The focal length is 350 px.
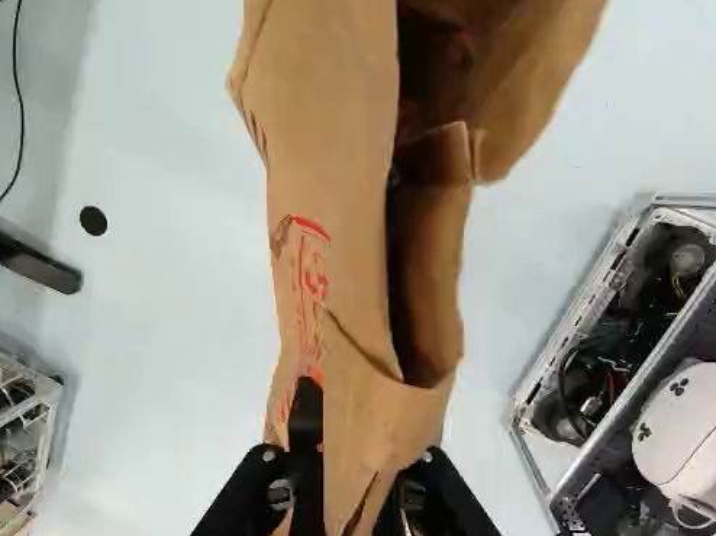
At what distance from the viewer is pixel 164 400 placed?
0.935m

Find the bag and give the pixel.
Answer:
(323, 180)

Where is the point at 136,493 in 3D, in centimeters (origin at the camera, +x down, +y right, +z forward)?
(73.3, -72.2, 102.1)

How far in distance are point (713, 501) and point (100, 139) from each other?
1239 millimetres

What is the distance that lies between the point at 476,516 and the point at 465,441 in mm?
889

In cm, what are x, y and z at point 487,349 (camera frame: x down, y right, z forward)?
(19.7, 30.8, 81.5)

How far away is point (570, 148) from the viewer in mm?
722

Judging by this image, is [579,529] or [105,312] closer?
[579,529]

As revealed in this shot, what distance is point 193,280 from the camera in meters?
0.857

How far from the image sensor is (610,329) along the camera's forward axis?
0.671 metres

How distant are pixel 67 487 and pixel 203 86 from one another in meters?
1.346

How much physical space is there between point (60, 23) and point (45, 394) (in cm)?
88.7

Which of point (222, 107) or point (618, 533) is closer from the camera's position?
point (618, 533)

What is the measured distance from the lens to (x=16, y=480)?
908 mm

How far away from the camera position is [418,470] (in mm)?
113

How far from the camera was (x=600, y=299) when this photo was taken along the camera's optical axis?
68.2 cm

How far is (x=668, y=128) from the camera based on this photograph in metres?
0.695

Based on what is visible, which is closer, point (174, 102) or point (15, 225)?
point (174, 102)
